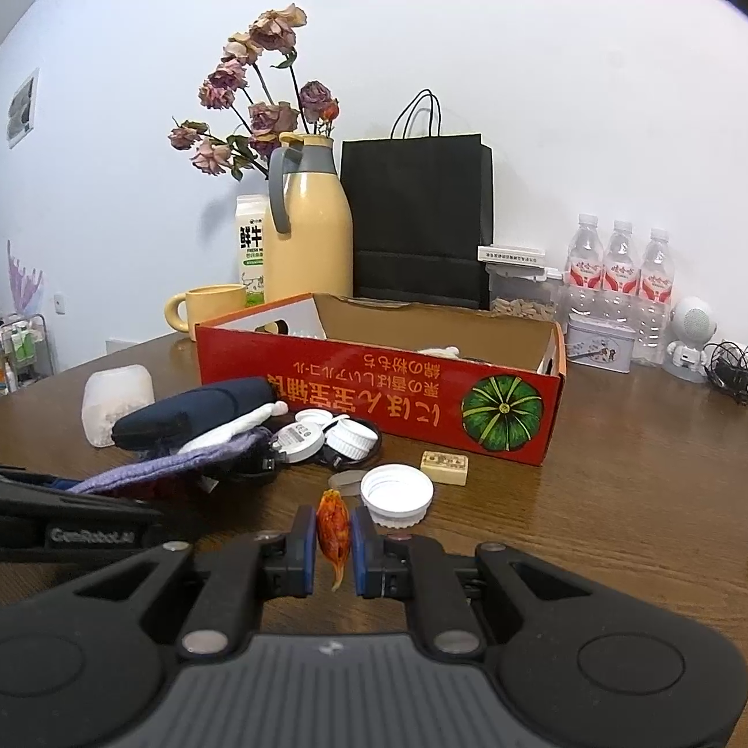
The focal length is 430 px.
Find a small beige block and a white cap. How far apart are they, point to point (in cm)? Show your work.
Small beige block: pixel (445, 468), depth ≈ 26.8 cm
White cap: pixel (397, 494), depth ≈ 23.3 cm
Gap in the image plane ≈ 3.8 cm
Depth gap = 26.8 − 23.3 = 3.5 cm
Total distance = √(gap in the image plane² + depth gap²) = √(3.8² + 3.5²) = 5.2 cm
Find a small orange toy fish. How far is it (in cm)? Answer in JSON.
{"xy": [333, 528], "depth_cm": 12.7}
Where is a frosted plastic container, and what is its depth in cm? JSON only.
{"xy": [113, 393], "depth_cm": 32.1}
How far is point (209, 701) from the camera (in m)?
0.042
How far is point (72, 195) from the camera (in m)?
1.203
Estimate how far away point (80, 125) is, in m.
1.075
